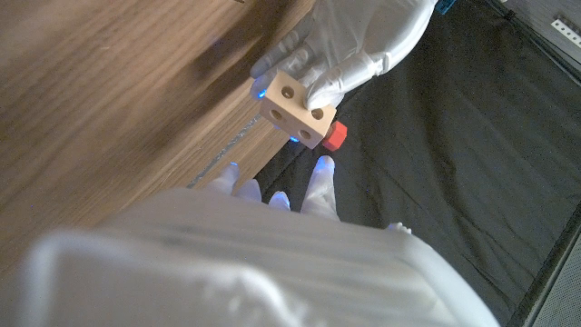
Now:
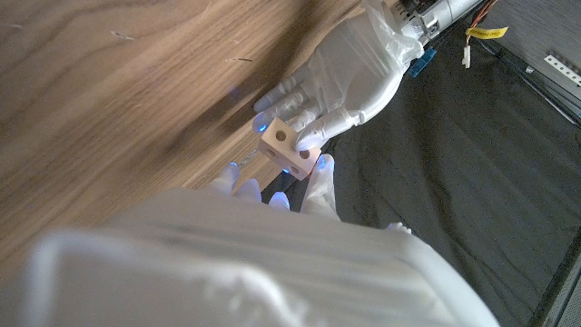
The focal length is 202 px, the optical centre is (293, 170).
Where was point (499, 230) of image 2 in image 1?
[503, 199]
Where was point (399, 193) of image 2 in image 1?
[403, 166]
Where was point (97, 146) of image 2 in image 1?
[60, 100]
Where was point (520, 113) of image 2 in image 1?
[528, 78]
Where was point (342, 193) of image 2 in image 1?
[344, 168]
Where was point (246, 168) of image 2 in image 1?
[243, 142]
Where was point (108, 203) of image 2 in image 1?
[87, 174]
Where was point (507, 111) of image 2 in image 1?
[514, 76]
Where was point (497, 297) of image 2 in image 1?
[499, 264]
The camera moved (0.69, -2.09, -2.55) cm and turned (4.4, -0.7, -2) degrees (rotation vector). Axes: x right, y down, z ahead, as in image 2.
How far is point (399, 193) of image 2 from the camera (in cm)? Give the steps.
Match in image 1: (403, 166)
Lens distortion: small
Without the rotation = (403, 166) rotated by (-4.4, 0.7, 2) degrees = (406, 185)
Shift in y = 185 − 193 = -8 px, too small to triangulate
Depth by eye ≈ 67.0 cm
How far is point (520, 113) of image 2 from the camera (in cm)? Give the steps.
Match in image 1: (528, 78)
Lens distortion: small, but non-square pixels can throw off triangulation
Depth by eye ≈ 77.6 cm
